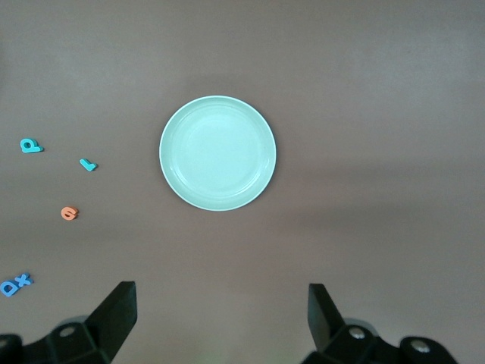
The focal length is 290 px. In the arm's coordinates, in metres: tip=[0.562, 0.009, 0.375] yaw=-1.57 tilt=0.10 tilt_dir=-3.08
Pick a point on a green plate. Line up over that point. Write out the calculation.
Green plate: pixel (217, 152)
Spot straight below the gripper: (234, 172)
Gap right in the picture ≈ -0.029 m
Gap up in the picture ≈ 0.036 m
Picture right, in the arm's axes = (cos(yaw), sin(yaw)) = (cos(-1.57), sin(-1.57)) = (0.001, -1.000)
Picture up, in the arm's axes = (-sin(yaw), cos(yaw)) = (1.000, 0.001)
Move = gap right × picture right + gap up × picture up = -0.029 × (0.001, -1.000) + 0.036 × (1.000, 0.001) = (0.036, 0.029) m
Goal = tip + move = (0.562, 0.009) + (0.036, 0.029) = (0.598, 0.038) m
Length of the move = √(0.036² + 0.029²) = 0.046 m
Lined up before moving (within 0.02 m)? 0.046 ≥ 0.02, so no
